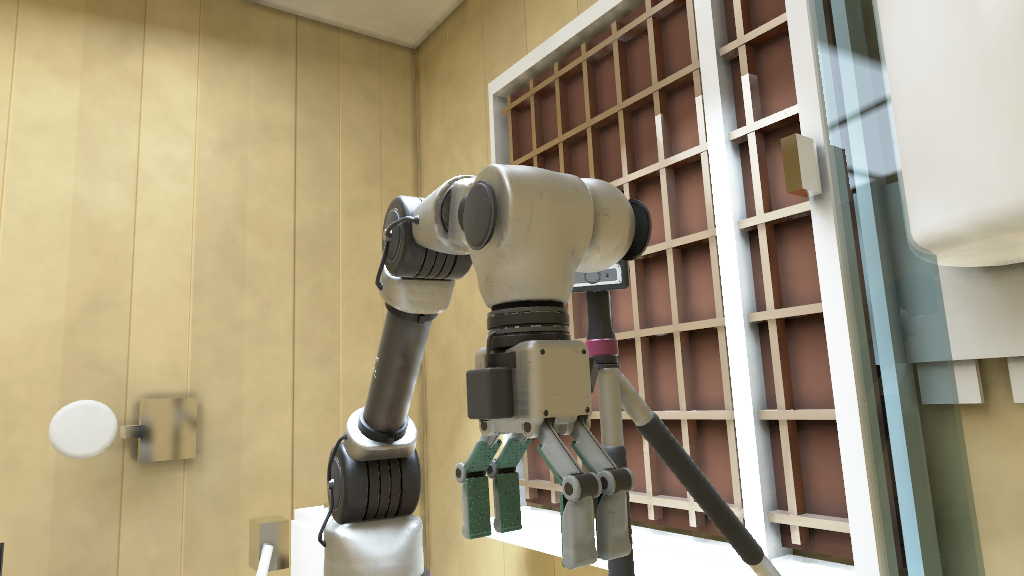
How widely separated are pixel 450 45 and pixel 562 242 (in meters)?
2.776

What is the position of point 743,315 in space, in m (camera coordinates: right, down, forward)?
(0.540, 0.064, 1.533)

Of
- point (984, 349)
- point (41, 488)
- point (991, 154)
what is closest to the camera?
point (991, 154)

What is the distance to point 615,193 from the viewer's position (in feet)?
1.747

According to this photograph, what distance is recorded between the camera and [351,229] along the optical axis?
298.3cm

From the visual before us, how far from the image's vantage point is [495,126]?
8.180ft

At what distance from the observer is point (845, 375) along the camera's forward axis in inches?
44.08

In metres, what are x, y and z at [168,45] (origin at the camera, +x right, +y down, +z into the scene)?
(-1.388, -0.980, 2.657)

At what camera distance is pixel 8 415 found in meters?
2.181

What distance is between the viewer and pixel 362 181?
3053mm

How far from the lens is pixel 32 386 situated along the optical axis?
2229 mm

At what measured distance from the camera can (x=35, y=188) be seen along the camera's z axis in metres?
2.324

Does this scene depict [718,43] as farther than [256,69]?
No

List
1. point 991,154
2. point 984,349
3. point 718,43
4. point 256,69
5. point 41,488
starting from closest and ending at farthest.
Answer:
point 991,154 < point 984,349 < point 718,43 < point 41,488 < point 256,69

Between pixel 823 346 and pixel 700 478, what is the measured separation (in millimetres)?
581

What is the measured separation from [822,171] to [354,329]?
2181 millimetres

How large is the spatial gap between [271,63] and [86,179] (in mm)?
910

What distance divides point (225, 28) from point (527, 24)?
1314mm

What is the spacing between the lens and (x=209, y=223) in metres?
2.638

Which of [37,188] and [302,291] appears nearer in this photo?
[37,188]

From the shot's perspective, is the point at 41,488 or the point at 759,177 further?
the point at 41,488

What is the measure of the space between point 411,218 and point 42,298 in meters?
2.126

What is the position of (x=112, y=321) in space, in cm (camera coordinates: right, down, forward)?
(-145.4, 12.2, 239.3)
